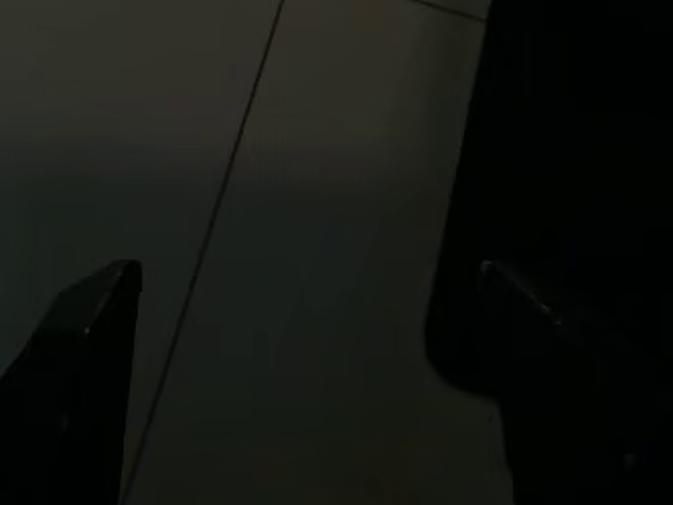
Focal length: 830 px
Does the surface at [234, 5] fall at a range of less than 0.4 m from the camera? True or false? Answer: False
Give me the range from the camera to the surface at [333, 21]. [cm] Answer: 84.6 cm
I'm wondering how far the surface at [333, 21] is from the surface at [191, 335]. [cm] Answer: 35.4 cm
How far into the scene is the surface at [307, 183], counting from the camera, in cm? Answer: 80.0 cm
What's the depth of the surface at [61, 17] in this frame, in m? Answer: 0.794 m
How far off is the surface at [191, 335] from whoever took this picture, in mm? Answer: 740 mm
